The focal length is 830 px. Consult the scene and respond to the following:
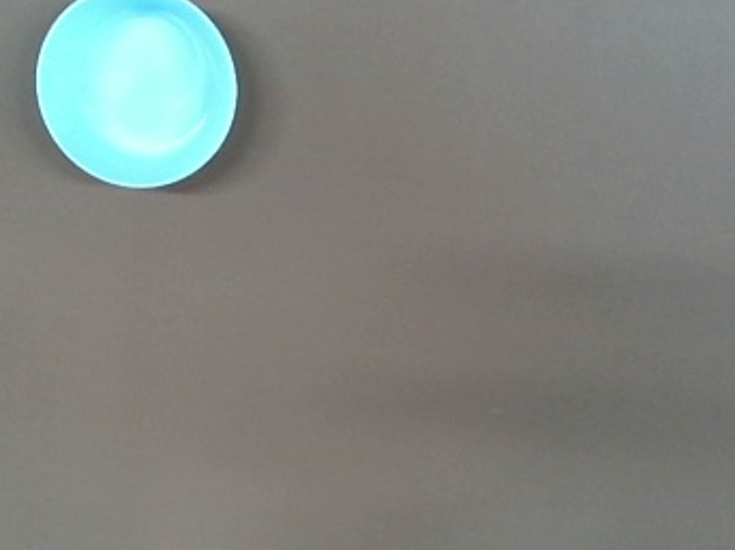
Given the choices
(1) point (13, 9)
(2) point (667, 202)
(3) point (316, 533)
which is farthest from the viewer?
(3) point (316, 533)

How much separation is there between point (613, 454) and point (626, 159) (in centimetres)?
22.3

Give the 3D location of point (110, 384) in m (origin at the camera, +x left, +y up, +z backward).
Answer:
(0.186, -0.079, -0.583)

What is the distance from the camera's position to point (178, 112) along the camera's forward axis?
1.757 feet

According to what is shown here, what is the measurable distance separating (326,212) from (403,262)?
2.52 inches

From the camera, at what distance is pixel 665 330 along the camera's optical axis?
0.617 metres

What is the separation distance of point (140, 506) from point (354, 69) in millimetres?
357

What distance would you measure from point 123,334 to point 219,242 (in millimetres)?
97

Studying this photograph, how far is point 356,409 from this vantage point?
60.9 centimetres

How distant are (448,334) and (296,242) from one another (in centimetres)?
12.8

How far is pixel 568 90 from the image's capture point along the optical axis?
0.562m

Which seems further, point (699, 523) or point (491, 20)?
point (699, 523)

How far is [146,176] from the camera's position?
52.5 centimetres

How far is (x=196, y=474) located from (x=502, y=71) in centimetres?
35.9

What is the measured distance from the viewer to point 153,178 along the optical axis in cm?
52.3

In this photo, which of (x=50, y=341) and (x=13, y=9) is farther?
(x=50, y=341)

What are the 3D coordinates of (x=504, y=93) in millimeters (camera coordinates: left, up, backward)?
(-88, 119, -558)

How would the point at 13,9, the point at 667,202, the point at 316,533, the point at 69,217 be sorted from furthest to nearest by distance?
the point at 316,533
the point at 667,202
the point at 69,217
the point at 13,9

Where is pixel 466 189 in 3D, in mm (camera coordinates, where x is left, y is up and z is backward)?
(-65, 57, -573)

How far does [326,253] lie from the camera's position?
1.884 feet

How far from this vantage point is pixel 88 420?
1.933 ft

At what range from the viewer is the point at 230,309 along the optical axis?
578mm

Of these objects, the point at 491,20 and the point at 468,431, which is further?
the point at 468,431
